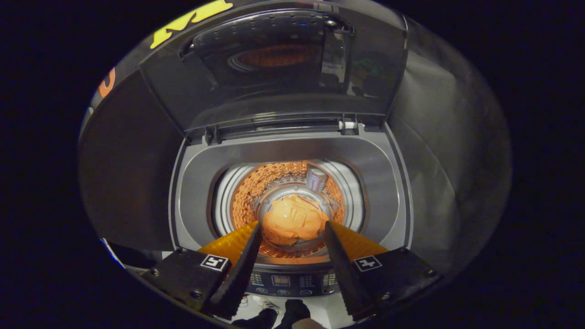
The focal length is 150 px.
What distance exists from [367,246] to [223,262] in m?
0.109

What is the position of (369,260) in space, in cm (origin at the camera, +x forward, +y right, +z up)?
(6.5, 4.6, -6.9)

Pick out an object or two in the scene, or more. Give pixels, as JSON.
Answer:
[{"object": "orange garment", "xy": [292, 219]}, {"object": "small grey cylinder", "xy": [316, 179]}, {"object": "control panel", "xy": [288, 281]}]

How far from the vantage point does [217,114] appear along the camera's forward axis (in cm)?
20.1

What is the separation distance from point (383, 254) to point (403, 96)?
60.3 centimetres

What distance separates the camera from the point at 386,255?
66 millimetres

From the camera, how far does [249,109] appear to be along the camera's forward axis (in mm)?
204

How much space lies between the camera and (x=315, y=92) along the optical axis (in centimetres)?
18.9

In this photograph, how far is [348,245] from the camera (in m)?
0.100

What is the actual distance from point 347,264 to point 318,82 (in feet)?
0.772

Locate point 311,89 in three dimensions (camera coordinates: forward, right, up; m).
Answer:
(0.185, 0.021, 0.126)

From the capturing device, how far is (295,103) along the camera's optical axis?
203 millimetres

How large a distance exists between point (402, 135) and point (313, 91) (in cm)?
50.1

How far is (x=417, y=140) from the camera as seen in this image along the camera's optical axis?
412 millimetres

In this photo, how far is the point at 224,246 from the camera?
93 millimetres
